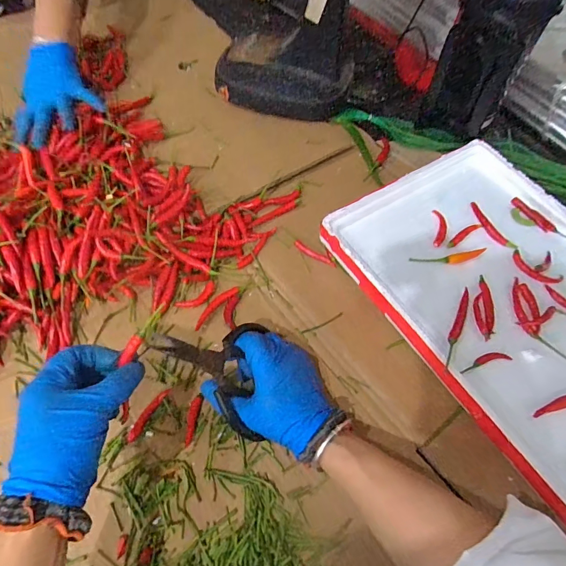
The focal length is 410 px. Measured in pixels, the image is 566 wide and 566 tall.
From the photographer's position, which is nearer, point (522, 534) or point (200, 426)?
point (522, 534)

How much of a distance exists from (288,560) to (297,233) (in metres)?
0.366

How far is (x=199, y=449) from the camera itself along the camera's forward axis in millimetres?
410

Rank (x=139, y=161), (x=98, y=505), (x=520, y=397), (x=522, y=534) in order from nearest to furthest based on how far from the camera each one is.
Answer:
(x=522, y=534) < (x=98, y=505) < (x=520, y=397) < (x=139, y=161)

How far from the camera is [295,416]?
38.2 centimetres

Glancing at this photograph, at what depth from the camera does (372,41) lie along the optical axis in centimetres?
76.5

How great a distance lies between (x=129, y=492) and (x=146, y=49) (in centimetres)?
71.1

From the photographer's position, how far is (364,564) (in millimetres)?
371

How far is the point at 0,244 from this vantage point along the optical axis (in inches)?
17.37

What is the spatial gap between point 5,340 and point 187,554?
302mm

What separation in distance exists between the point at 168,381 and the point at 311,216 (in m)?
0.284

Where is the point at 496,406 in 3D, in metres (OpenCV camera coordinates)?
(0.216, 0.125, 0.410)

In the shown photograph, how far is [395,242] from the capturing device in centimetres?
52.0

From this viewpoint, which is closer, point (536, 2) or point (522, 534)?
point (522, 534)

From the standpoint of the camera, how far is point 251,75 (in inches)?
24.91

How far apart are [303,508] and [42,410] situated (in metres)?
0.251

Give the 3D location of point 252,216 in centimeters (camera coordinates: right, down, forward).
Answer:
(-4.1, -9.0, 54.9)

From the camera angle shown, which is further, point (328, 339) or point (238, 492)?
point (328, 339)

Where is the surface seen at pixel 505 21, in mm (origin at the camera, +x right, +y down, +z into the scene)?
(268, -315, 489)

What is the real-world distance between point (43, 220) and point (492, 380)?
1.764 feet

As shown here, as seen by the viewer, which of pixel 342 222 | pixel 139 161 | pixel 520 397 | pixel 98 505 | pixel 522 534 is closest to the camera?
pixel 522 534

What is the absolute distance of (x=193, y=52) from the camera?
727 mm

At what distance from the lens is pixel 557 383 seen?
44.8 cm
